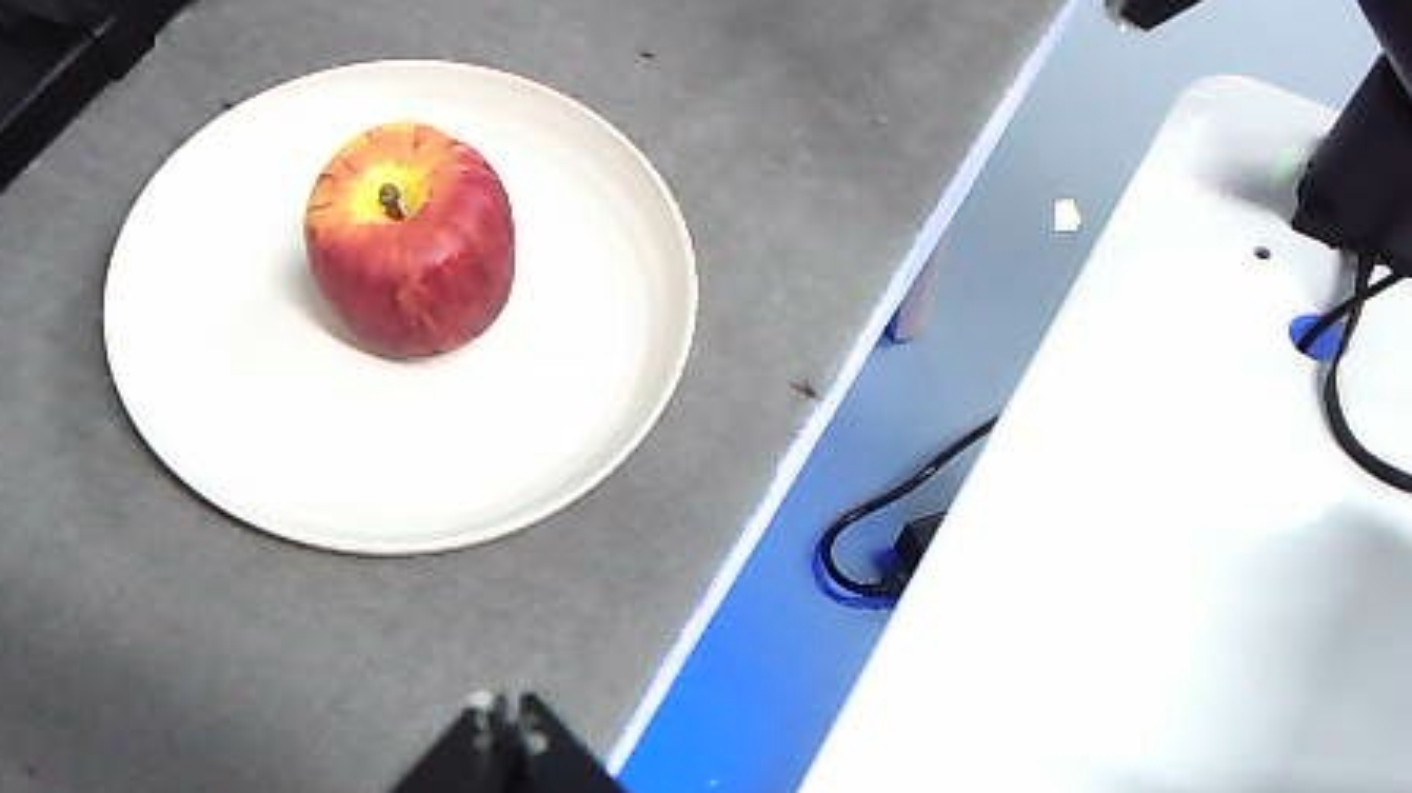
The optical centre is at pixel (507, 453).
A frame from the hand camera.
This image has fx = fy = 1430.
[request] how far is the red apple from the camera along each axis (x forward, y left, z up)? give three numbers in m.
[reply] (0.456, 0.030, 0.068)
